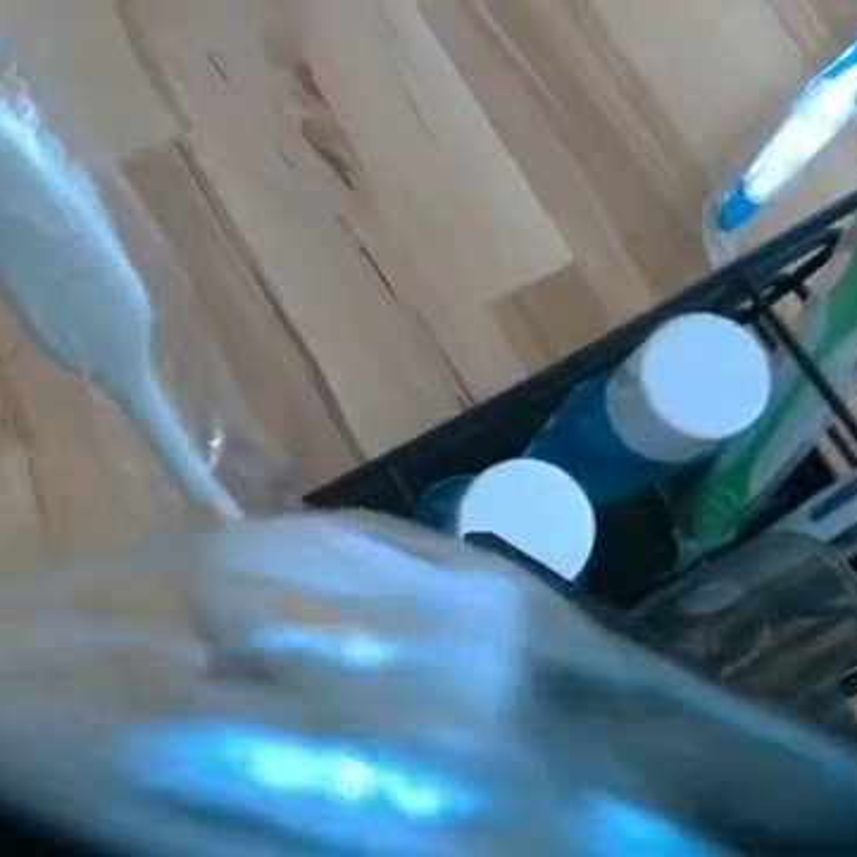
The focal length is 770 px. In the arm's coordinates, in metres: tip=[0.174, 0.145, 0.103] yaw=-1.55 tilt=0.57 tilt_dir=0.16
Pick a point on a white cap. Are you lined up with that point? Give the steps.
White cap: pixel (686, 396)
Spot straight below the gripper: (426, 574)
Error right in the image ~ 0.043 m
Error up in the image ~ 0.027 m
Image right, in the arm's axes = (cos(yaw), sin(yaw)) = (cos(-1.55), sin(-1.55)) = (0.021, -1.000)
Image up, in the arm's axes = (-sin(yaw), cos(yaw)) = (1.000, 0.021)
Move = error right * image right + error up * image up = 0.043 * (0.021, -1.000) + 0.027 * (1.000, 0.021) = (0.028, -0.042) m
Target = tip + move = (0.174, 0.145) + (0.028, -0.042) = (0.202, 0.103) m
Length of the move = sqrt(0.028**2 + (-0.042)**2) = 0.050 m
Lined up (within 0.02 m)? 0.050 >= 0.02, so no
